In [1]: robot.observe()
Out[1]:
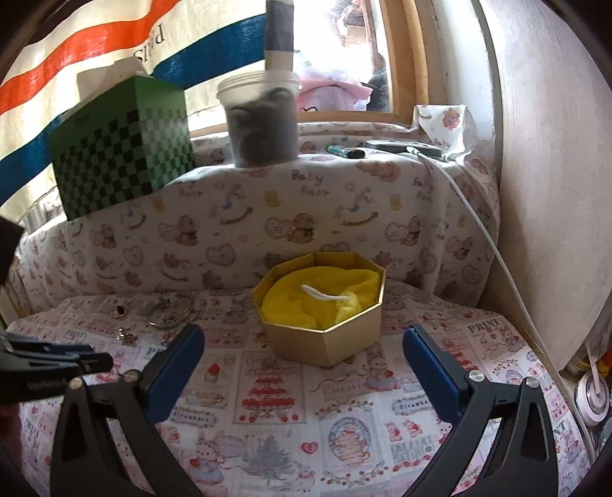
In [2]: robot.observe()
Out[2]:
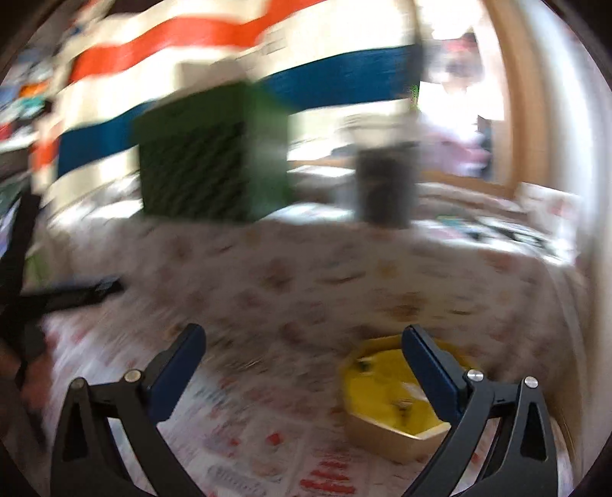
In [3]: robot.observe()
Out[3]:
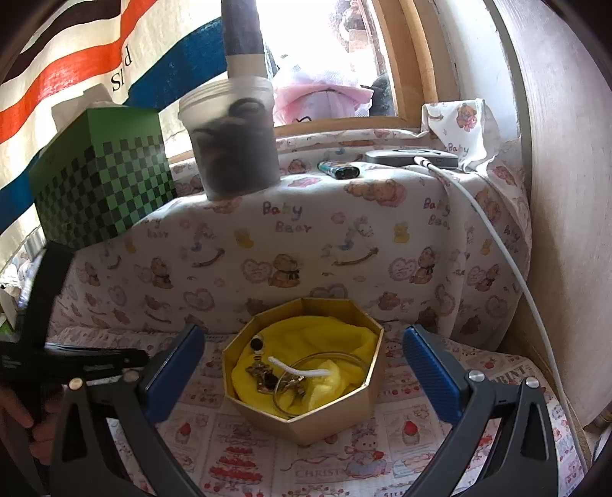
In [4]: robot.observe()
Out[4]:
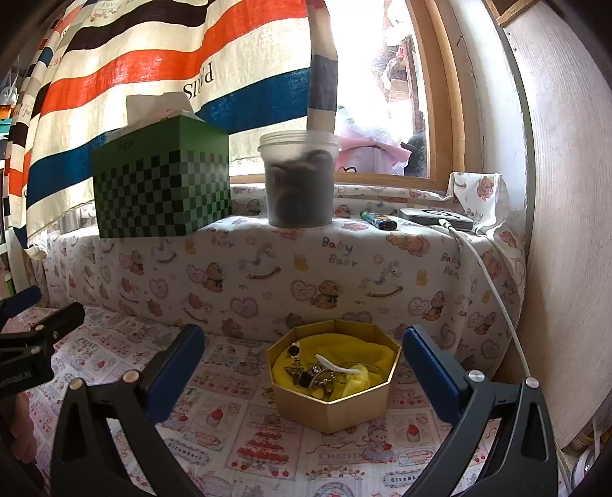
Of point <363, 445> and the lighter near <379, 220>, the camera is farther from the lighter near <379, 220>.
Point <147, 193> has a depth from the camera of 212 mm.
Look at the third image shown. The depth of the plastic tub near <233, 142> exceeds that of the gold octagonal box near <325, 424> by 59 mm.
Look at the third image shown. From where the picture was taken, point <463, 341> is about 243 mm away.
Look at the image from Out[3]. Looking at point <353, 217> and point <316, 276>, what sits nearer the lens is point <353, 217>.
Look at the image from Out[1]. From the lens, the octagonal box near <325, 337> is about 155 mm away.
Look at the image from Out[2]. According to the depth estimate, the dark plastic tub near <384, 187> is 194 mm from the camera.
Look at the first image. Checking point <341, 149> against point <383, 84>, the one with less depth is point <341, 149>.
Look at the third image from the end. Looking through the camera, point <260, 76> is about 259 mm away.
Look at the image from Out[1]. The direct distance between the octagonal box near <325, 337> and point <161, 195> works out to 220 mm.
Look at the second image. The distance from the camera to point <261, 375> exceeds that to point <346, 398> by 63 mm.
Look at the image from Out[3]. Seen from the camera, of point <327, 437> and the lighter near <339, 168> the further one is the lighter near <339, 168>.
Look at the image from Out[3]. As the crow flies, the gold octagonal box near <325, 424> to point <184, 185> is 306 mm.
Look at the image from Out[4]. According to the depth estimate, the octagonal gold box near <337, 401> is 139 mm from the camera.
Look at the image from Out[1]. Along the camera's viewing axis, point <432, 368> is 73 mm out.
